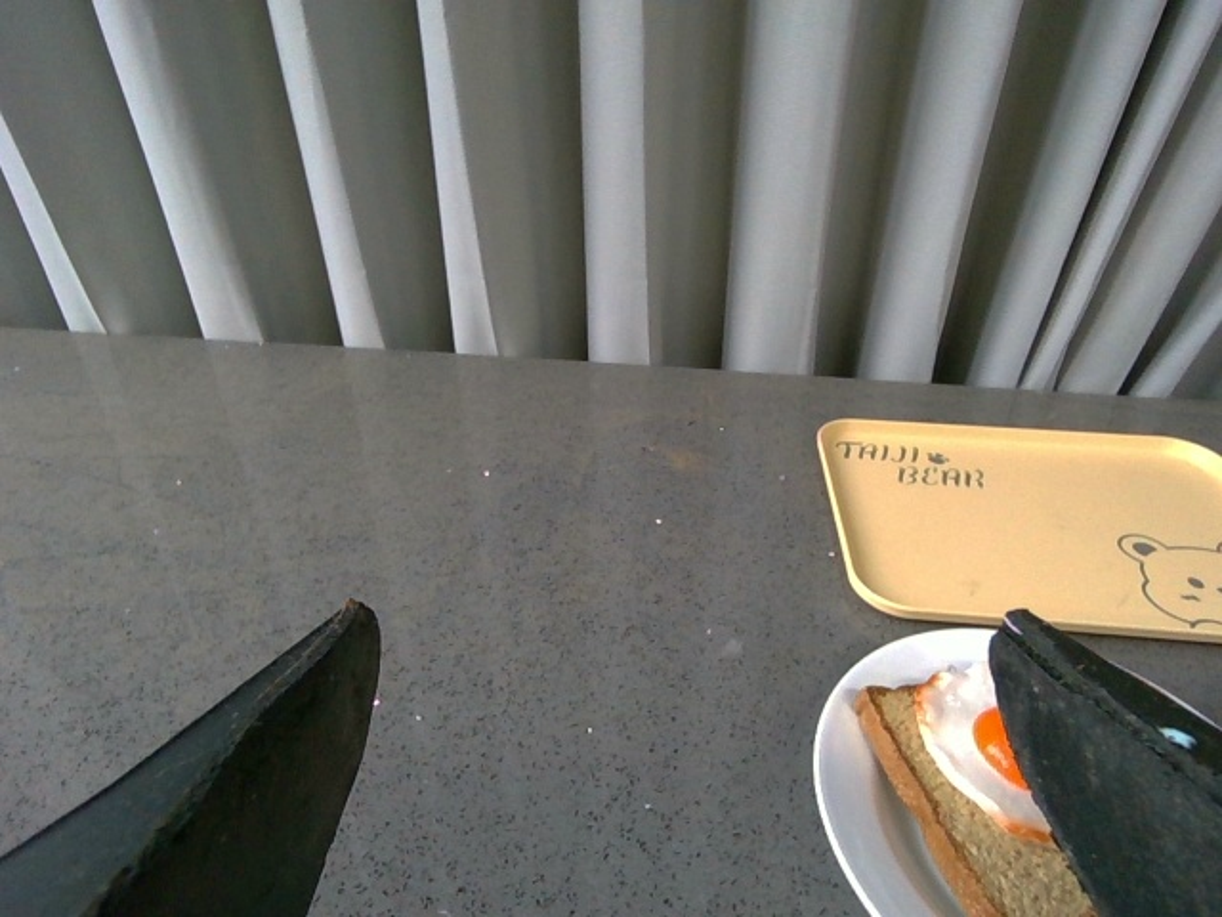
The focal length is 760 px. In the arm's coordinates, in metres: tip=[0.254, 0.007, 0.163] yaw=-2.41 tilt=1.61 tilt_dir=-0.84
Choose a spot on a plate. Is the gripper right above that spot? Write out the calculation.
Plate: pixel (875, 839)
Spot straight below the gripper: below the picture
Offset right in the picture ≈ 0.103 m
Offset up in the picture ≈ 0.119 m
Picture right, in the arm's axes = (cos(yaw), sin(yaw)) = (cos(-2.41), sin(-2.41)) = (-0.744, -0.668)
Picture up, in the arm's axes = (-sin(yaw), cos(yaw)) = (0.668, -0.744)
Move = offset right · picture right + offset up · picture up = 0.103 · (-0.744, -0.668) + 0.119 · (0.668, -0.744) = (0.003, -0.157) m
New position = tip + move = (0.254, 0.007) + (0.003, -0.157) = (0.257, -0.150) m
Length of the move = √(0.003² + (-0.157)²) = 0.157 m
Lined up (within 0.02 m)? 0.157 ≥ 0.02, so no
